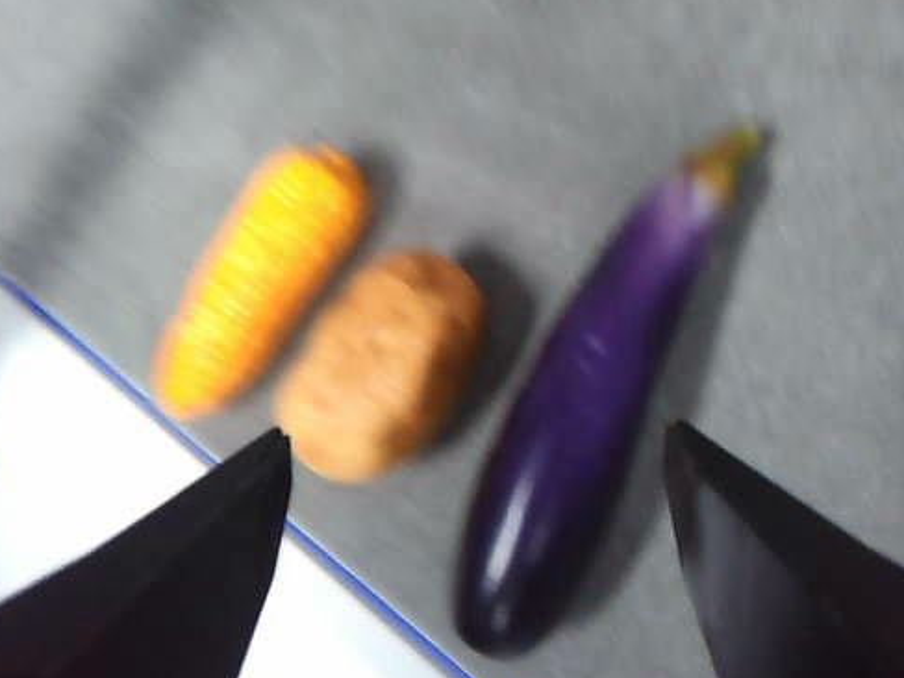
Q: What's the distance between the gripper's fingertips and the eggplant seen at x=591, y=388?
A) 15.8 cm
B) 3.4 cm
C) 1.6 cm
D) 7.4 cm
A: A
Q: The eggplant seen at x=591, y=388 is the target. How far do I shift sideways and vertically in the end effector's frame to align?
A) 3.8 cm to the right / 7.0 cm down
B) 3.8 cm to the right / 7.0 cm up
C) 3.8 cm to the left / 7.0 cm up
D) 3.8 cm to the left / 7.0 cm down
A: A
